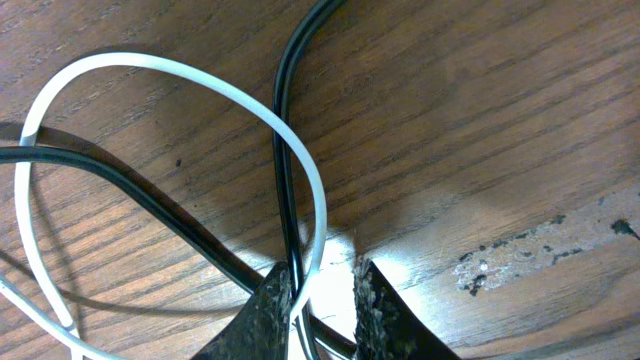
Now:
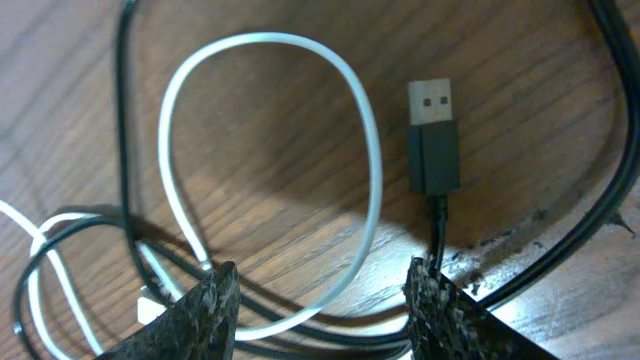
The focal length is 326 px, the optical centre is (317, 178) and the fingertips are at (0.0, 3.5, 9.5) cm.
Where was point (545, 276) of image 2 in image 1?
[544, 278]
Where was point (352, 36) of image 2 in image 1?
out of view
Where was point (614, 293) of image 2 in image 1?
[597, 293]
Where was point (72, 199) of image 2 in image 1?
out of view
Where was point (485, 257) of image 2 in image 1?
[494, 259]
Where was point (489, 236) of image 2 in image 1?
[503, 238]
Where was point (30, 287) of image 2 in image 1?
out of view
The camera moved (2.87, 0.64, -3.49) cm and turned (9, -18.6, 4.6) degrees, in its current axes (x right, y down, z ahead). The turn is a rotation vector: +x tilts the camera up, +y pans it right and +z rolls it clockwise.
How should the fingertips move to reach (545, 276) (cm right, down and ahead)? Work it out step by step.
Match in image 1: (544, 278)
Lens distortion: small
With the camera's turn undone = (544, 278) rotated by (-9, 18.6, -4.6) degrees = (804, 359)
Parallax in x = 804 - 545 = 259 px
Pixels from centre = 804 - 317 = 487 px
Depth = (focal length · move right - pixels from centre · move ahead) / parallax = (326 · 2.87 - 487 · (-3.49)) / 259 = (935.62 - (-1699.63)) / 259 = 2635.25 / 259 = 10.2 cm
Right of the camera ≈ 7.3 cm
Down from the camera ≈ 3.1 cm
Offset = (right, down, depth) - fingertips = (7.3, 3.1, 10.2) - (0.0, 3.5, 9.5) = (7.3, -0.4, 0.7) cm
Between the fingers? no
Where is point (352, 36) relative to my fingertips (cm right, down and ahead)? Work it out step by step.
Match in image 1: out of view, so can't triangulate
Depth ≈ 10.6 cm
Right of the camera = (x - centre x) · depth / focal length = (352 - 317) · 10.6 / 326 = 1.1 cm
Down from the camera = (y - centre y) · depth / focal length = (36 - 178) · 10.6 / 326 = -4.6 cm
Offset = (right, down, depth) - fingertips = (1.1, -4.6, 10.6) - (0.0, 3.5, 9.5) = (1.1, -8.1, 1.1) cm
Between the fingers? no
